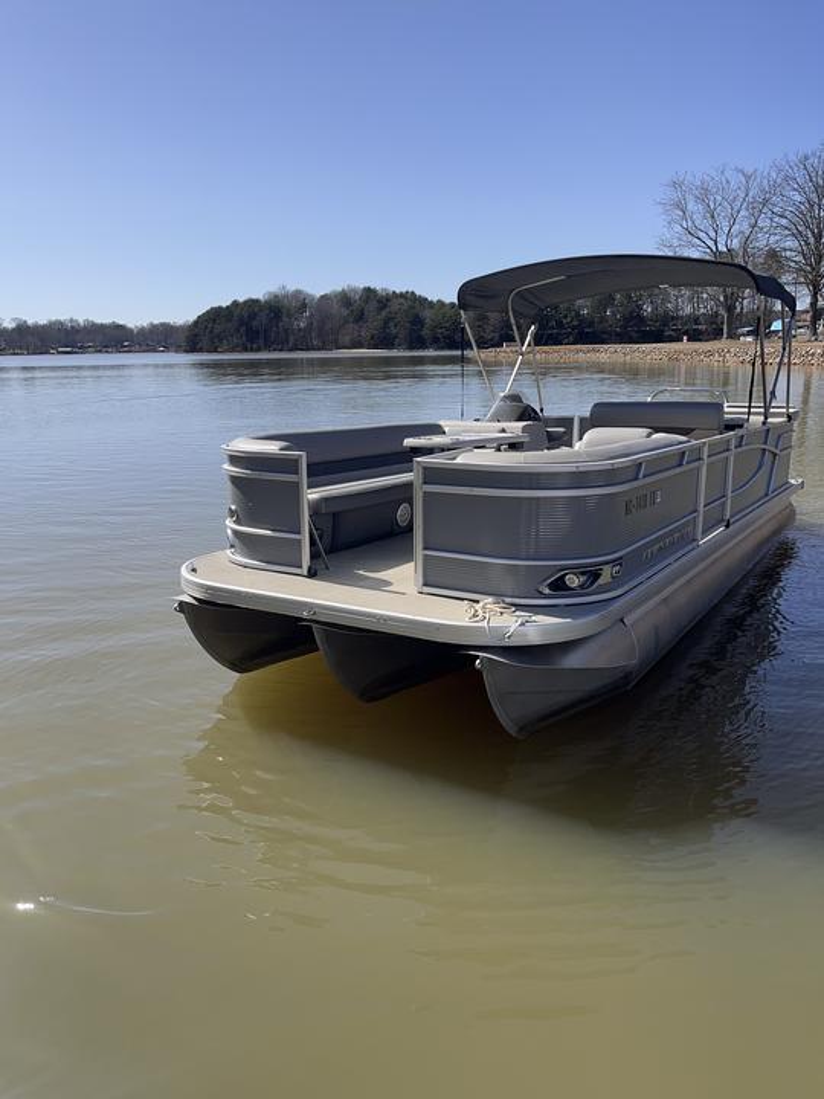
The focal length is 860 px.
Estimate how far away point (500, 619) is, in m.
3.781
